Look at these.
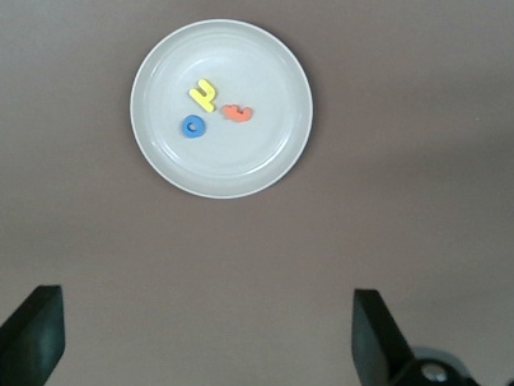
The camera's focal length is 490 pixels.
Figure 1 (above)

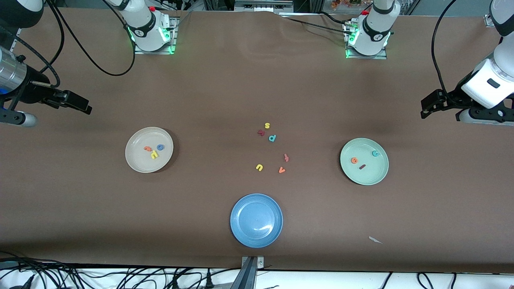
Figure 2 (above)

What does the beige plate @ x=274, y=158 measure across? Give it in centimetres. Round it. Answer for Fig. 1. 20
